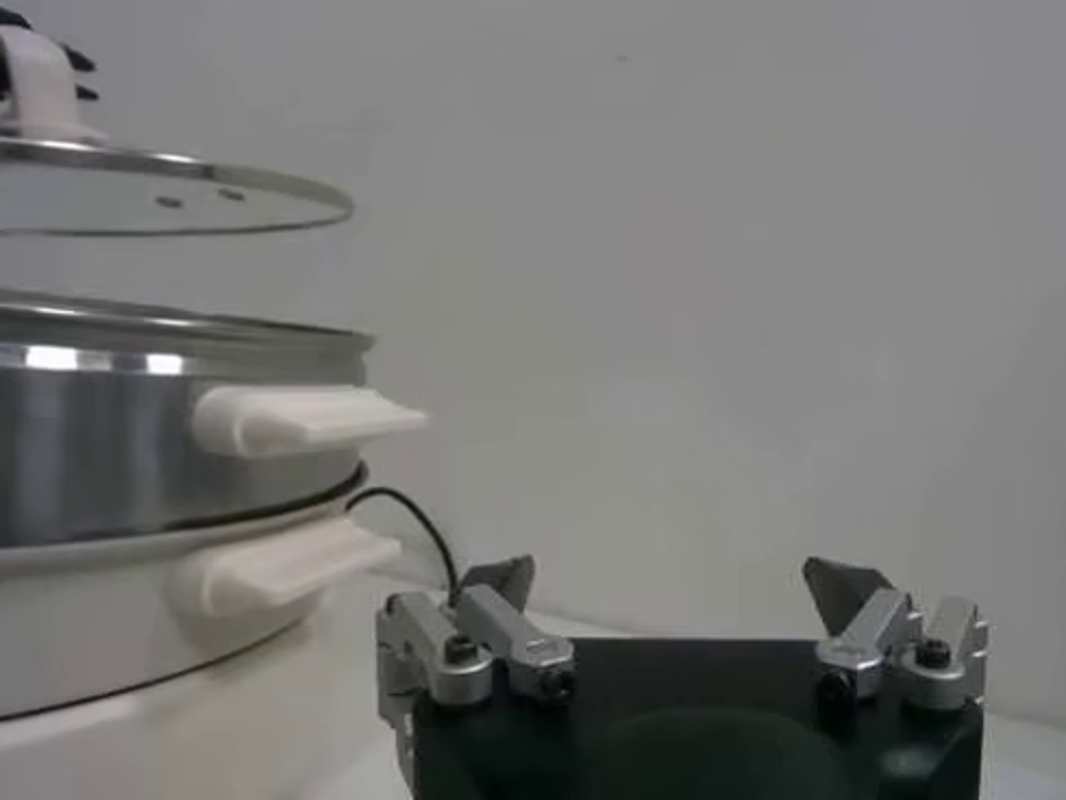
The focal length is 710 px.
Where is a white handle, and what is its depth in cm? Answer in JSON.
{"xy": [255, 420], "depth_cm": 24.0}
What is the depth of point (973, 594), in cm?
51.0
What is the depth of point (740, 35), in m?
0.539
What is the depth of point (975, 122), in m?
0.495
